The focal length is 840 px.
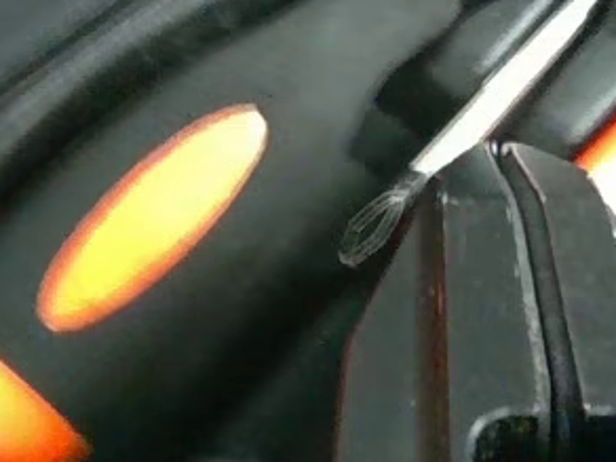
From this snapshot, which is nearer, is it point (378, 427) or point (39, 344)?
point (378, 427)

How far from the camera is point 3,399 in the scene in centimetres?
8.3

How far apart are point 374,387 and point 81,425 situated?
0.03 metres

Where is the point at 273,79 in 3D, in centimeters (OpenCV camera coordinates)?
(-0.4, -1.8, 9.6)

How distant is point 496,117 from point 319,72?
25 millimetres

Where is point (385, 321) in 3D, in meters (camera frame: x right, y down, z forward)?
(0.007, 0.008, 0.071)

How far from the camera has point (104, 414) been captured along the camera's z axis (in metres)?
0.09

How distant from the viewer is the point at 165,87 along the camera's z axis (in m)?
0.10

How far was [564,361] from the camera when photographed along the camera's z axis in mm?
61

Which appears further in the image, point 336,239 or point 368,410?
point 336,239

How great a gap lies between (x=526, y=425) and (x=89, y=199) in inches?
1.97

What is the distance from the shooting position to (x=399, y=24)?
0.10 metres

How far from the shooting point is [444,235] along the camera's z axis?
0.253ft

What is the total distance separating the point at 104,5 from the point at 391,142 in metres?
0.04

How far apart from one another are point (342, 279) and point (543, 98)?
3.9cm

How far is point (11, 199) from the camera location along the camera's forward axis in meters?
0.09

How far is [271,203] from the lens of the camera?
92 millimetres

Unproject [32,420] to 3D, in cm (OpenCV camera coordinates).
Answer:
(-2.5, 1.7, 8.3)

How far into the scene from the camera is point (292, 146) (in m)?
0.09

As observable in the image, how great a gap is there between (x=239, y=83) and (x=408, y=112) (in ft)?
0.08
